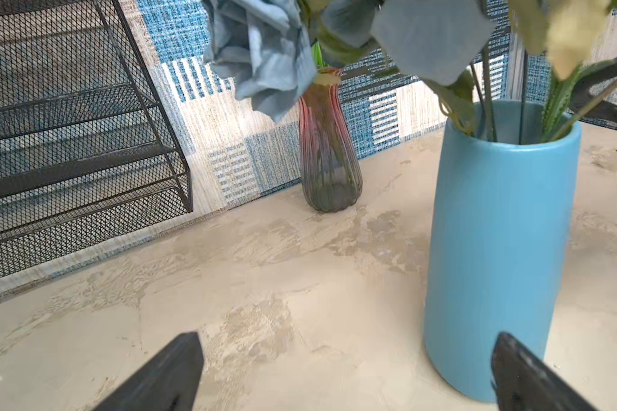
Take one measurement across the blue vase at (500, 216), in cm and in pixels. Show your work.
Physical size ≈ 21.5 cm
Endpoints: (474, 398), (518, 101)
Size in pixels = √((518 - 474)² + (398 - 101)²) = 300 px
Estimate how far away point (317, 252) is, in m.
0.424
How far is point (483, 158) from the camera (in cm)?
16.3
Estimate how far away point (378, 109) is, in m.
0.666
